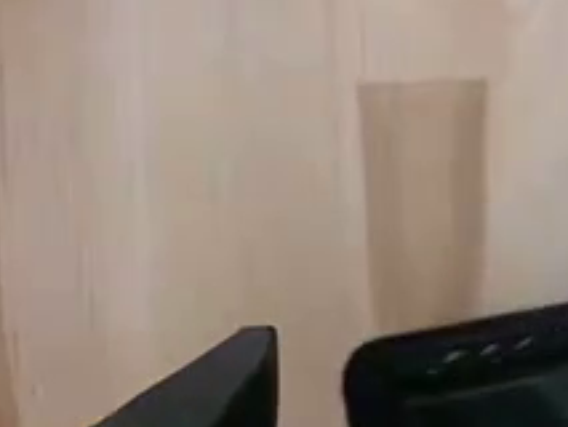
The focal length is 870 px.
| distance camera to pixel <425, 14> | 212 mm |
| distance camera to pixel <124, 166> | 209 mm |
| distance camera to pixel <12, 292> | 206 mm |
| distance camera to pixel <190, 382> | 87 mm |
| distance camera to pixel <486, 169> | 209 mm |
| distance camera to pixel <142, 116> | 210 mm |
